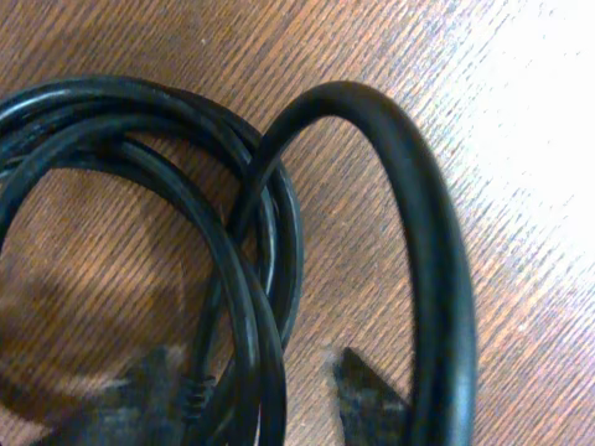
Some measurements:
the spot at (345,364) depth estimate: 8.7cm
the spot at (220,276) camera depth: 9.4cm
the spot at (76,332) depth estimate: 11.3cm
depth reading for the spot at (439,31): 11.6cm
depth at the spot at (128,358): 11.4cm
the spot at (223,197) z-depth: 11.4cm
